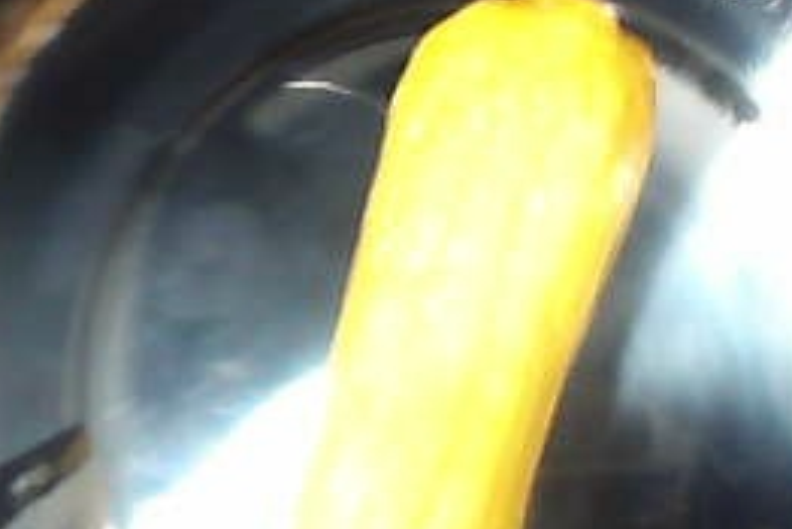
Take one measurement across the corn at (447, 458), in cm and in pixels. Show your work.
Real span ≈ 3.1 cm
Edges: (324, 419), (531, 485)
Apparent span = √((531 − 324)² + (485 − 419)²) = 217 px
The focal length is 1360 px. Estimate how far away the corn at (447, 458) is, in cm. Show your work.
Distance from the camera = focal length × real span ÷ apparent span = 1360 × 3.1 ÷ 217 = 19.4 cm
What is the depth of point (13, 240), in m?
0.233
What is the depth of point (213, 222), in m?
0.243
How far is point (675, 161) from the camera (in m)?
0.246
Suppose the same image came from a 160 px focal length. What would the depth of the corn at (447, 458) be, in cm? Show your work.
Distance from the camera = focal length × real span ÷ apparent span = 160 × 3.1 ÷ 217 = 2.3 cm
